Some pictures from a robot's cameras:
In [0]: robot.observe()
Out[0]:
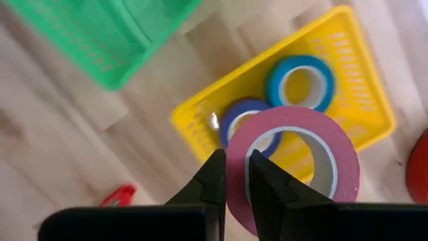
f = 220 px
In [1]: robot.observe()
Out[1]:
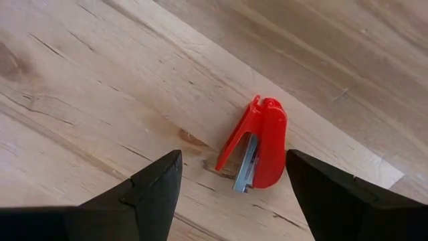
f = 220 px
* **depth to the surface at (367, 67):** 0.095 m
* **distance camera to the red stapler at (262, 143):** 0.107 m
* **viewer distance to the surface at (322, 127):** 0.106 m
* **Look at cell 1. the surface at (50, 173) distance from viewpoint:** 0.128 m
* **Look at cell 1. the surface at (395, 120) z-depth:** 0.101 m
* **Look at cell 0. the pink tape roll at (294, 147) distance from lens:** 0.227 m
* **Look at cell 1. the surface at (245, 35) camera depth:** 0.095 m
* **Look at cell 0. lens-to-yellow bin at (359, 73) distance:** 0.176 m
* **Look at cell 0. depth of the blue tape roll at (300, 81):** 0.215 m
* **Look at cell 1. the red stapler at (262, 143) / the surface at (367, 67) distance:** 0.058 m
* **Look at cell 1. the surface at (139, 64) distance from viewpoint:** 0.103 m
